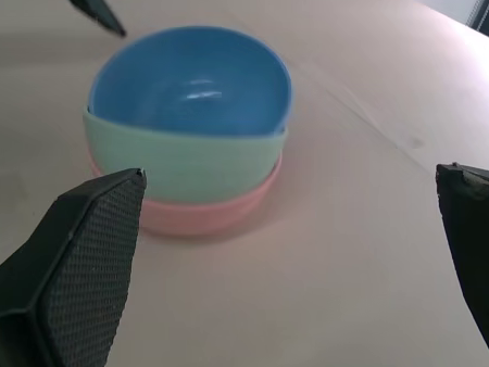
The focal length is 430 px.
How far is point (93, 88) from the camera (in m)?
0.271
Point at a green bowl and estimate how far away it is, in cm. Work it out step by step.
Location: (214, 172)
Edge pixels: (90, 152), (270, 171)
Apparent span = sqrt((270 - 90)^2 + (171 - 152)^2) = 181 px
Physical span: about 11.0 cm
Depth = focal length * physical span / apparent span = 430 * 11.0 / 181 = 26.1 cm
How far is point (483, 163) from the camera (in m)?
0.398
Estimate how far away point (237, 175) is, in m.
0.254
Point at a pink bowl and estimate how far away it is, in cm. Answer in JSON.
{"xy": [163, 218], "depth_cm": 26.2}
